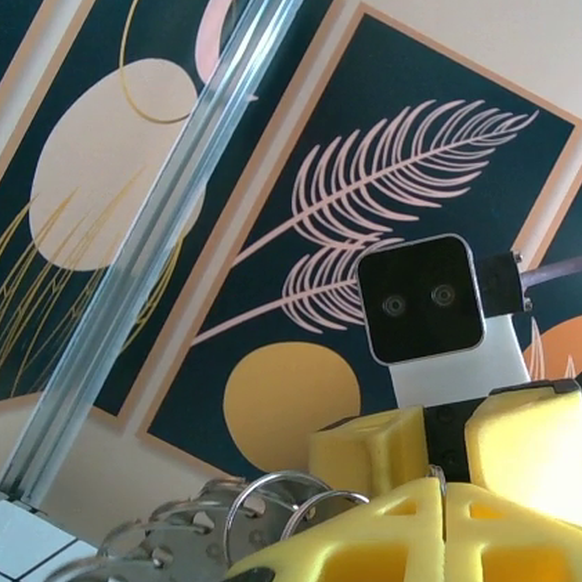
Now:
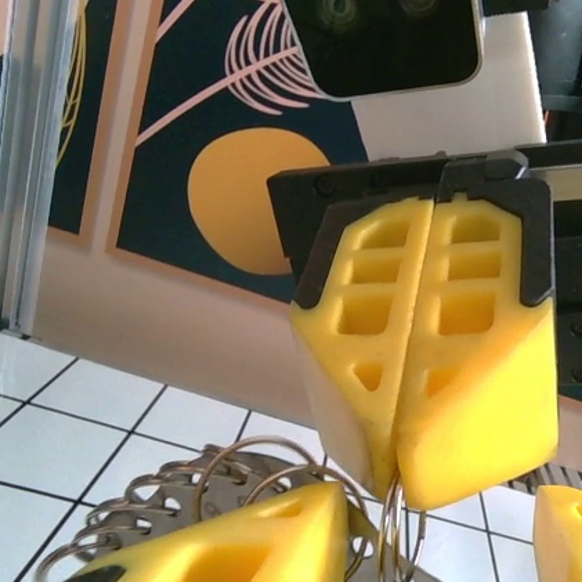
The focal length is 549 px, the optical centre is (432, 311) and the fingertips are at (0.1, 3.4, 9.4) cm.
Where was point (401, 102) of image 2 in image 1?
[430, 365]
